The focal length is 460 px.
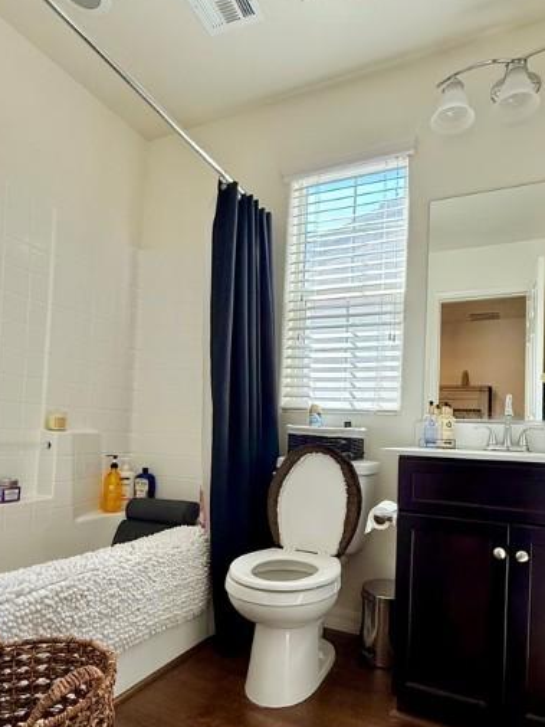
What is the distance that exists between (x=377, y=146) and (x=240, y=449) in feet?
5.29

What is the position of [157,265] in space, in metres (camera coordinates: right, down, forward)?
(-0.66, -0.54, 2.85)

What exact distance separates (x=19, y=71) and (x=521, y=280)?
2.47 m

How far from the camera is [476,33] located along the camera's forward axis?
2207mm

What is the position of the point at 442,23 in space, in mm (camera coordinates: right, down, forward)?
(747, -1440, 2171)

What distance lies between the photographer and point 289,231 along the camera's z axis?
2579mm

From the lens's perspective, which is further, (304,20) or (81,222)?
(81,222)

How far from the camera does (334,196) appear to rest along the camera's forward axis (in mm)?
2508

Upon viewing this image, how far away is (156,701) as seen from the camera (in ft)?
4.86

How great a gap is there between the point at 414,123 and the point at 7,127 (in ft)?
6.15

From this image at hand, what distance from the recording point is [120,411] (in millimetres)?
2683

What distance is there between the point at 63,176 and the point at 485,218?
6.84ft

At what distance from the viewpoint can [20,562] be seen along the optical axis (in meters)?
2.03

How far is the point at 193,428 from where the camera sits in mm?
2557

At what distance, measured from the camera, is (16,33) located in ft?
8.00

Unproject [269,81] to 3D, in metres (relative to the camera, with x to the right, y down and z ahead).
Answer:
(0.00, -1.41, 2.59)

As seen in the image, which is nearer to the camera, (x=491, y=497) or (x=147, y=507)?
(x=491, y=497)

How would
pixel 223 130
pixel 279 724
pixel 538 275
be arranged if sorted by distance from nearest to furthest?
pixel 279 724 → pixel 538 275 → pixel 223 130

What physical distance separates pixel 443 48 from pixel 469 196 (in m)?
0.71

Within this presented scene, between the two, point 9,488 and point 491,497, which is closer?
point 491,497

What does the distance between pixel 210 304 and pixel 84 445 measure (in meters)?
1.02

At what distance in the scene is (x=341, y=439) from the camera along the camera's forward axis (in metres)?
2.11

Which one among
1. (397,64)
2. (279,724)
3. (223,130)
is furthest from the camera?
(223,130)
